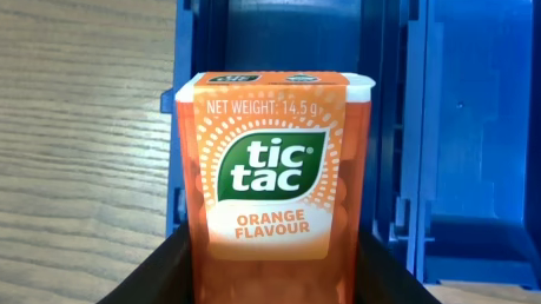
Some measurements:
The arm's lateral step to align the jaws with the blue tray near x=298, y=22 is 9 mm to the right.
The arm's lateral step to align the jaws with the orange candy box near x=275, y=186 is 2 mm to the right.
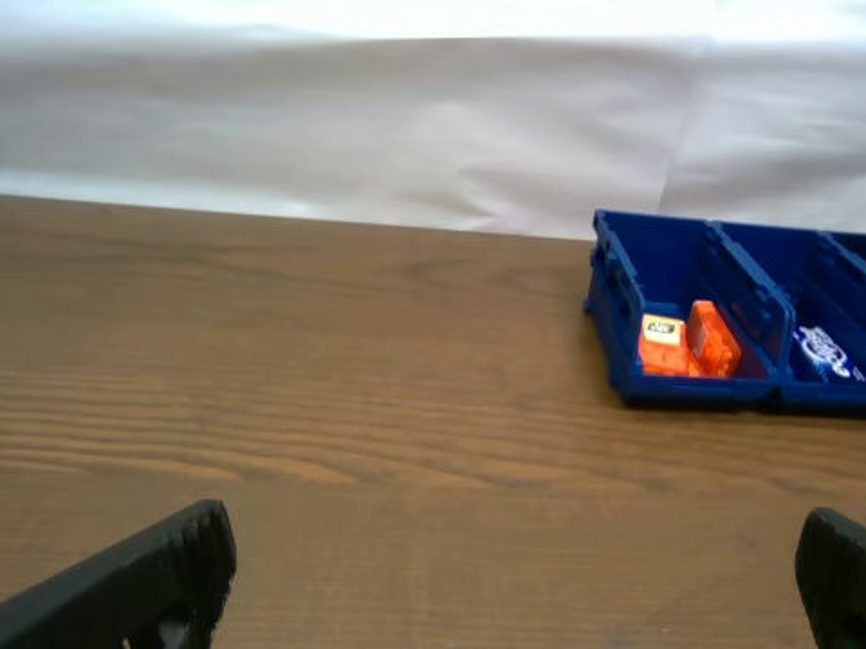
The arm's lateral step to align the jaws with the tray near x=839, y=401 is 208 mm to the right.
